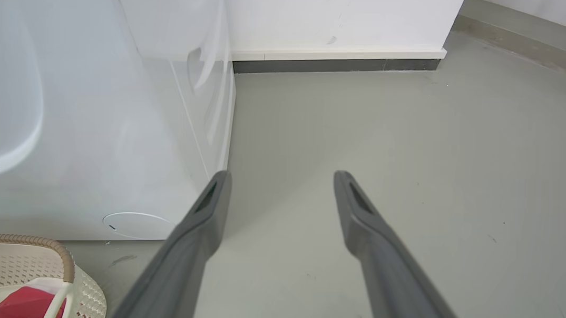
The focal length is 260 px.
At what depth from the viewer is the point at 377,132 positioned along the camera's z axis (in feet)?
2.267

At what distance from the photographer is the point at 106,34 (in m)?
0.183

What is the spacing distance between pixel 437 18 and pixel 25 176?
97.2 cm

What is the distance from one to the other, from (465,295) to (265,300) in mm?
343

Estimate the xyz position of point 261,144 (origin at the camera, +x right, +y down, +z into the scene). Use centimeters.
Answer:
(-5.7, -3.8, 66.5)

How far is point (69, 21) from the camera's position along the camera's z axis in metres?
0.174

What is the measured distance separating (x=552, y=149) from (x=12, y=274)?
1.186 meters

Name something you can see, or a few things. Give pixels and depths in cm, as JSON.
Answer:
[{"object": "dark skirting strip", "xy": [338, 64], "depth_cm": 84.5}, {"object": "machine", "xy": [100, 135], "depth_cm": 25.8}, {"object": "basket", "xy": [21, 240], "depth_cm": 33.5}]

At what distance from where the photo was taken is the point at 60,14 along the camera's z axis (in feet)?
0.558

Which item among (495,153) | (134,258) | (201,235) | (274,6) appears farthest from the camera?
(274,6)

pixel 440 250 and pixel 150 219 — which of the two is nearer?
pixel 150 219

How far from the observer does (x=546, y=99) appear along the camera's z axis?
78.8 cm

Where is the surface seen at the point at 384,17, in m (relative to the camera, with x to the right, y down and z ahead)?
(0.288, -0.402, 0.738)

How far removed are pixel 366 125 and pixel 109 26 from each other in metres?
0.635

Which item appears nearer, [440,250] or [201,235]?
[201,235]

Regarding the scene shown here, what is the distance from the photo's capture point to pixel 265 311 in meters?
0.421

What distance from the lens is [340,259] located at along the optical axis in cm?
47.7

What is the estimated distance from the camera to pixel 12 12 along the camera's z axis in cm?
18.0
